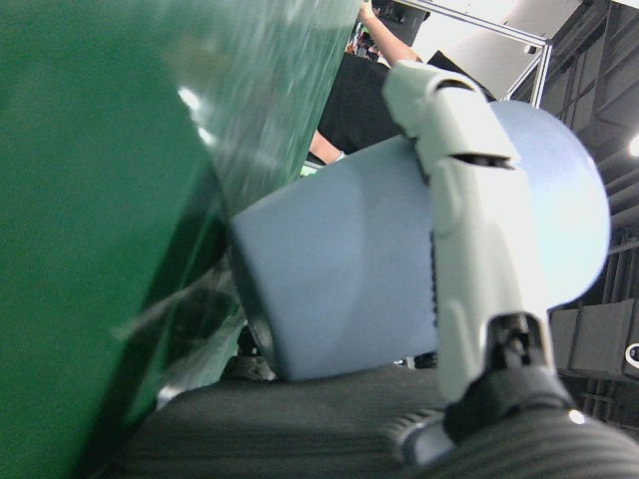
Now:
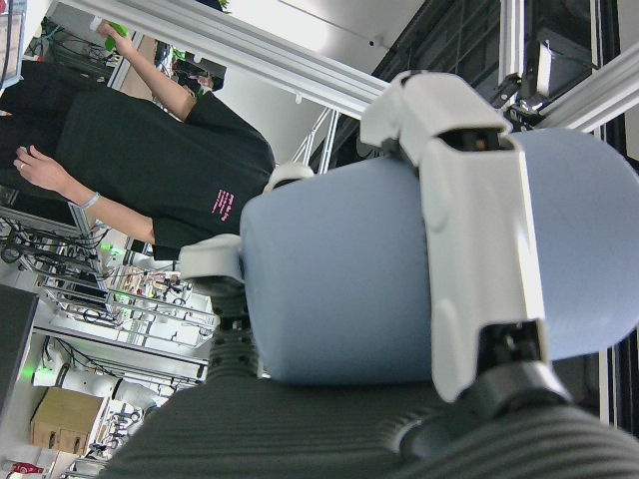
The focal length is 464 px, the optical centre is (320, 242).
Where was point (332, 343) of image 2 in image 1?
moved
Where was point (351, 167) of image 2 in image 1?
moved
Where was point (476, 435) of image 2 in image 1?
on the gripper
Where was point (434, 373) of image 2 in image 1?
on the gripper
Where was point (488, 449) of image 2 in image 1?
on the gripper
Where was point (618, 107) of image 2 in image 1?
out of view
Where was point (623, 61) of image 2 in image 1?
out of view
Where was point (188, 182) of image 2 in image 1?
hidden
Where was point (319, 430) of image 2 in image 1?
on the gripper
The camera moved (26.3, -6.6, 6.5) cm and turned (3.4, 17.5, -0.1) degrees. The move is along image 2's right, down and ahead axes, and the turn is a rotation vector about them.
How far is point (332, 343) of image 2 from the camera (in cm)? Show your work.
In image 1: it moved, so can't triangulate
Depth ≈ 10.1 cm
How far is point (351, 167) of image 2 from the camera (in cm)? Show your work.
In image 1: it moved, so can't triangulate
Depth ≈ 11.6 cm
